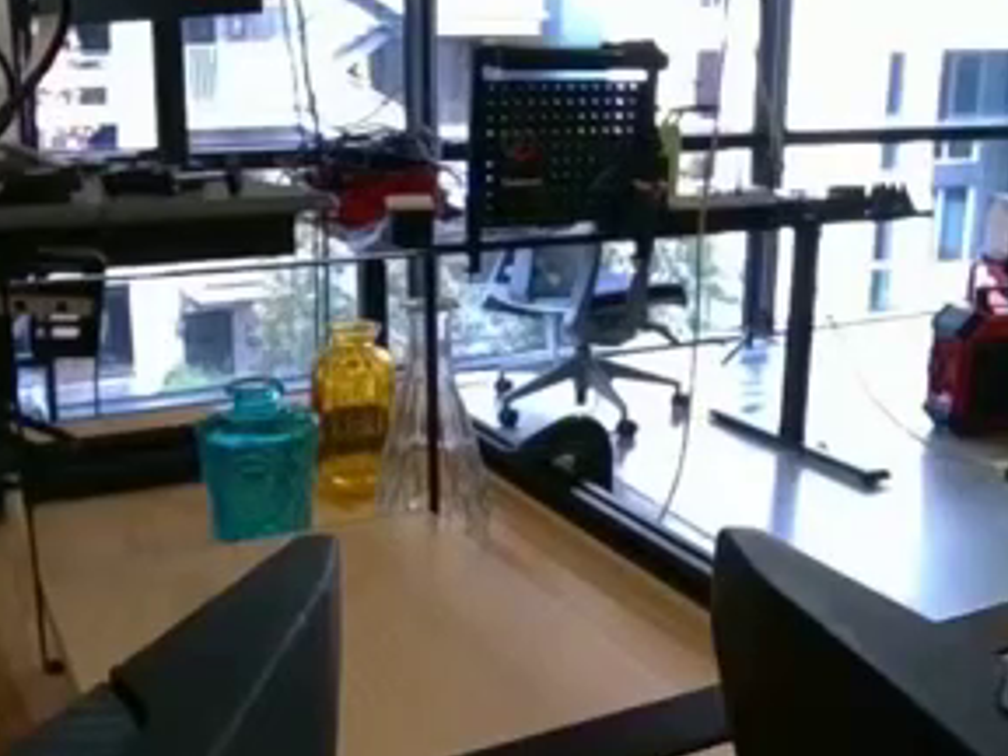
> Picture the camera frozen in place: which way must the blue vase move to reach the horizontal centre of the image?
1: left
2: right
2: right
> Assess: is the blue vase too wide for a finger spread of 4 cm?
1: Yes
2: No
1: Yes
